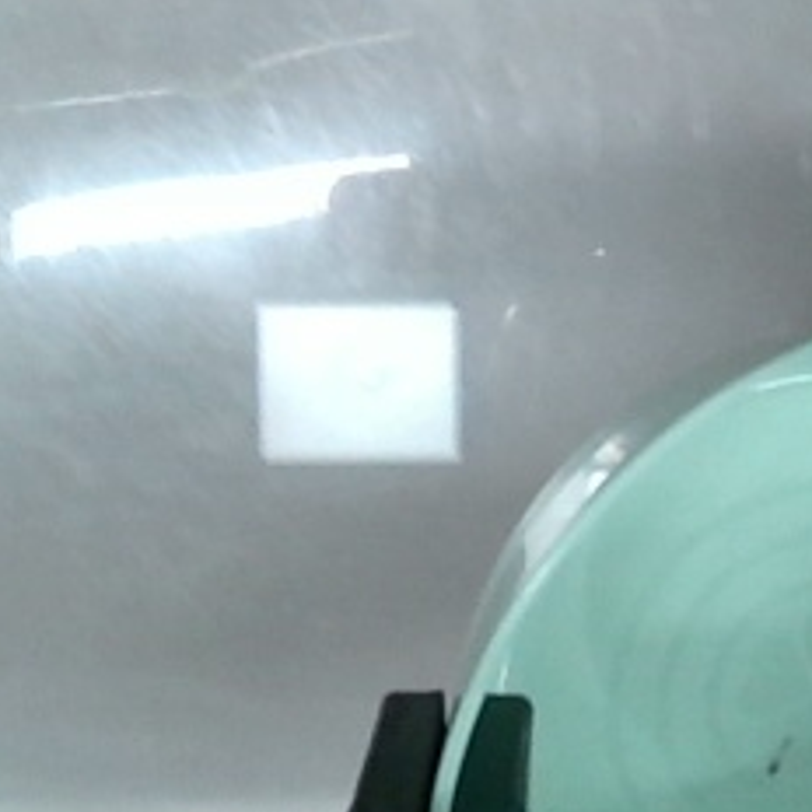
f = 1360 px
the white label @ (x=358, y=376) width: 45 mm
